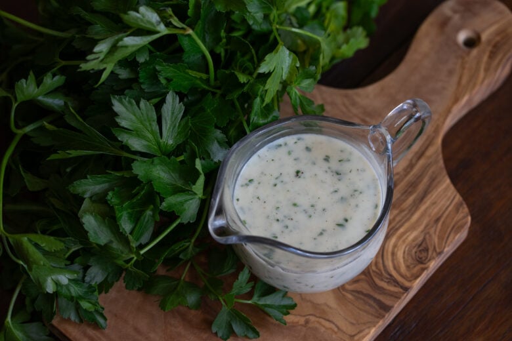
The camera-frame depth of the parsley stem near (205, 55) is 49.4cm.
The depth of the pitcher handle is 50.5cm.
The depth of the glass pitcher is 46.7cm.
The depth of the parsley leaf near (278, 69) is 50.0cm.
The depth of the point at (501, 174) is 58.0cm.
